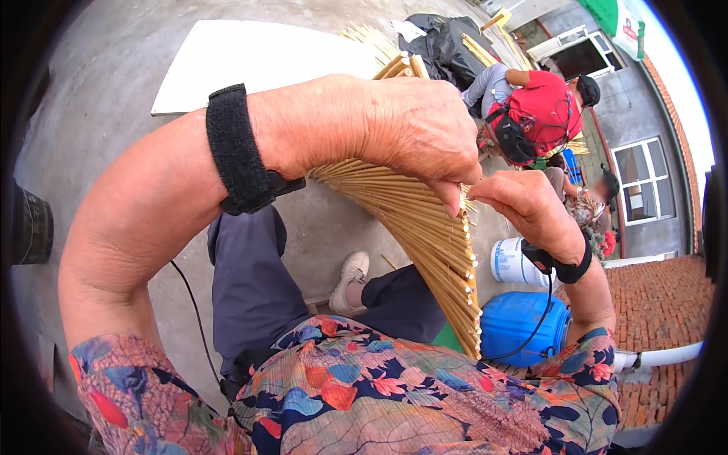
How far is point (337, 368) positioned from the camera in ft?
0.680

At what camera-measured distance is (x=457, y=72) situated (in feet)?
3.802

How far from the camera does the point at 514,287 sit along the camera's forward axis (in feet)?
4.542

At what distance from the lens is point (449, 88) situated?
137 millimetres

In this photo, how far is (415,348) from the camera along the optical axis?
273 mm

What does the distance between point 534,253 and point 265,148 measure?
1.012ft

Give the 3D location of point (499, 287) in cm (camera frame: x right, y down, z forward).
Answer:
(86.3, 39.6, 127.5)

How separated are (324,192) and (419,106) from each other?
0.719 m

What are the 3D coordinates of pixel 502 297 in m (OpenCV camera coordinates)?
(0.774, 0.403, 1.097)

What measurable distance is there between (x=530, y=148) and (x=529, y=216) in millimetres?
1043

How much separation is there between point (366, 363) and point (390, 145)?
0.220 m

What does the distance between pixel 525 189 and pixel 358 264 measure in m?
0.671

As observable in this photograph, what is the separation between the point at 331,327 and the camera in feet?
1.170

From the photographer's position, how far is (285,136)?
10.3 cm

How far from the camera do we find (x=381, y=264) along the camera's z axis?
896mm

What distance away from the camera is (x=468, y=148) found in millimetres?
134

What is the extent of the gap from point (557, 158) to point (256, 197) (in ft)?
6.749

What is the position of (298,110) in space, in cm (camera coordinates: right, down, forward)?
(-3.3, -5.6, 10.2)
